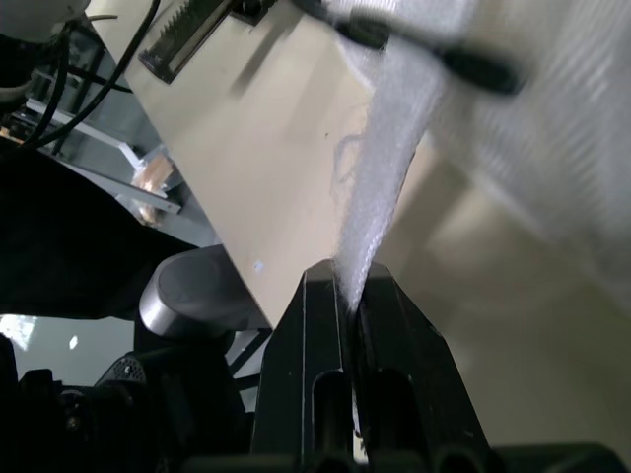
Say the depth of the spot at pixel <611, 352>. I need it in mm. 88 millimeters.
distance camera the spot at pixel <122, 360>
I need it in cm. 29 centimeters.
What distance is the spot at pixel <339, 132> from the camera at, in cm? 14 centimeters.
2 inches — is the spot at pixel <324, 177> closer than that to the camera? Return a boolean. False
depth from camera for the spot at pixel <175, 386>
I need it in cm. 28 centimeters.
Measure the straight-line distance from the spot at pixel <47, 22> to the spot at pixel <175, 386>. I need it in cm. 25 centimeters.
